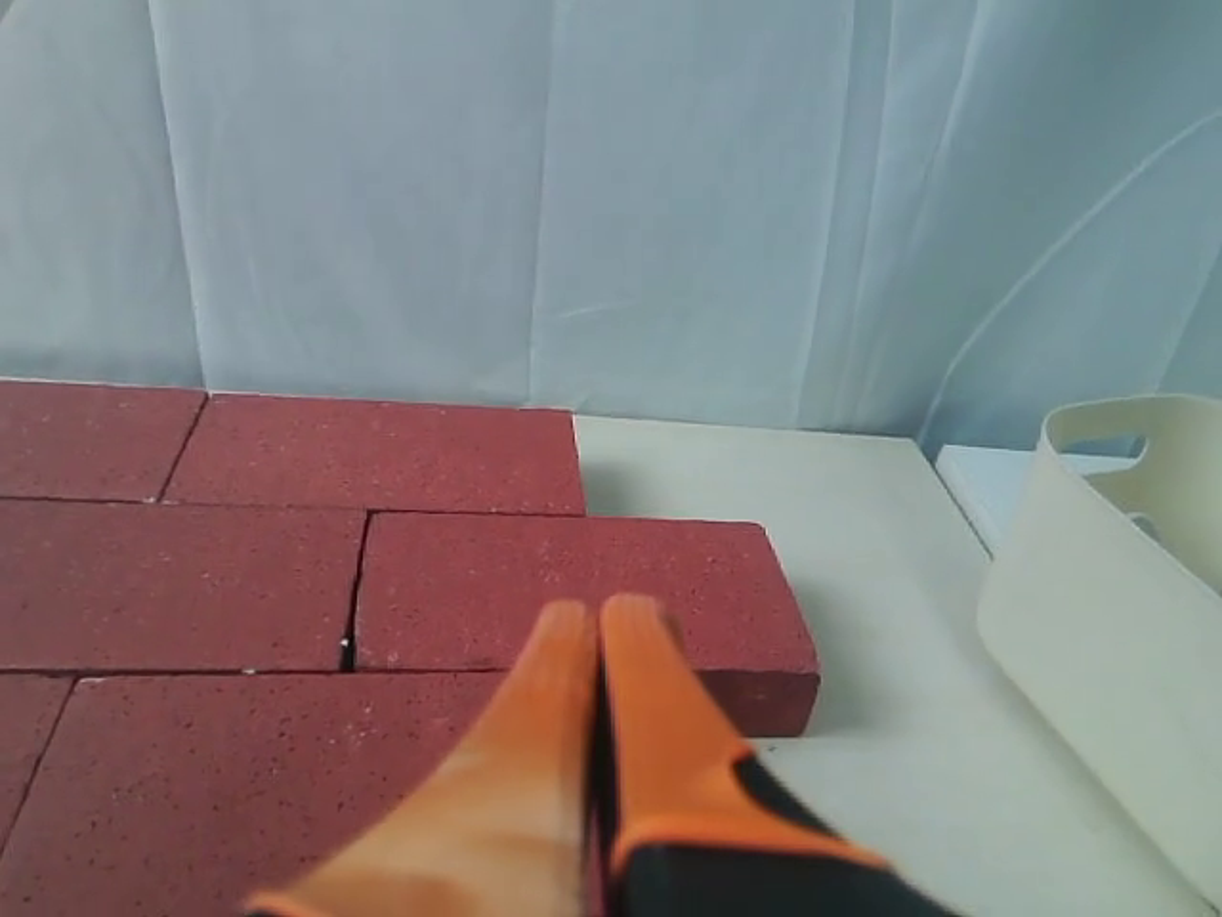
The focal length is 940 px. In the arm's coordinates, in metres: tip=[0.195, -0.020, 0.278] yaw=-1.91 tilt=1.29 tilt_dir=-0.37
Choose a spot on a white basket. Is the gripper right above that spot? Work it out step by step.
White basket: at (1119, 612)
Spot straight below the gripper: below the image
Offset right in the image: about 0.275 m
Offset up in the image: about 0.233 m
Image right, in the arm's axes = (cos(yaw), sin(yaw)) = (cos(-1.91), sin(-1.91)) = (-0.333, -0.943)
Image up, in the arm's axes = (-sin(yaw), cos(yaw)) = (0.943, -0.333)
Move = offset right * image right + offset up * image up = 0.275 * (-0.333, -0.943) + 0.233 * (0.943, -0.333) = (0.128, -0.337) m
Target = tip + move = (0.195, -0.020) + (0.128, -0.337) = (0.323, -0.357) m
Distance to move = sqrt(0.128^2 + (-0.337)^2) = 0.360 m
Lined up (within 0.02 m)? 0.360 >= 0.02, so no
